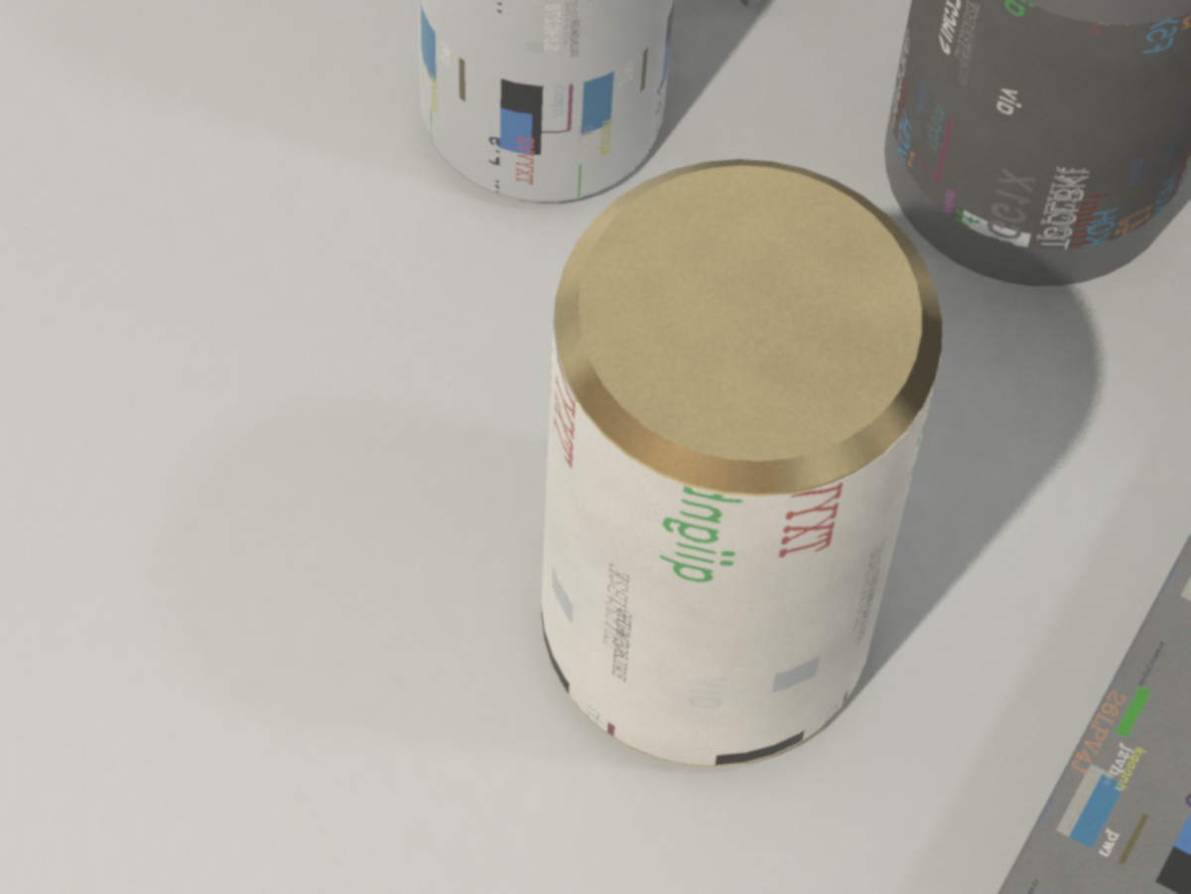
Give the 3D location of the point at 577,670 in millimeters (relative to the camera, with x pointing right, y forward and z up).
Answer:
(-4, 632, -43)

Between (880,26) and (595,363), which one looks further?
(880,26)

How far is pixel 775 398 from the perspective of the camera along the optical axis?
1.784ft

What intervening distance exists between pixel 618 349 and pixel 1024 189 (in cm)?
15.2

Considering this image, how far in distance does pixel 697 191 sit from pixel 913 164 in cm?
13.8

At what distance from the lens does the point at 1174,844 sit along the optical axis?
0.60 meters

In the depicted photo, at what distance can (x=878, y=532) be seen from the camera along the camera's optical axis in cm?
57.7

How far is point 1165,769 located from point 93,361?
237 mm

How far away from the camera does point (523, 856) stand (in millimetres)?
634

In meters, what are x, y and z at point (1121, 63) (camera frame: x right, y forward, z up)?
(0.101, 0.628, 0.073)

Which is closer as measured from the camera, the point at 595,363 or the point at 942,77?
the point at 595,363

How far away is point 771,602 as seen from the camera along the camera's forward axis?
577 millimetres

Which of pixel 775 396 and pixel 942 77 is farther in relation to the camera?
pixel 942 77

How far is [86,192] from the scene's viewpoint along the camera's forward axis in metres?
0.70

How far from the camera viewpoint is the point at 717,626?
1.917 ft

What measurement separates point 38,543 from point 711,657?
0.494ft

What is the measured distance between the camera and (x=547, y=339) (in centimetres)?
69.0

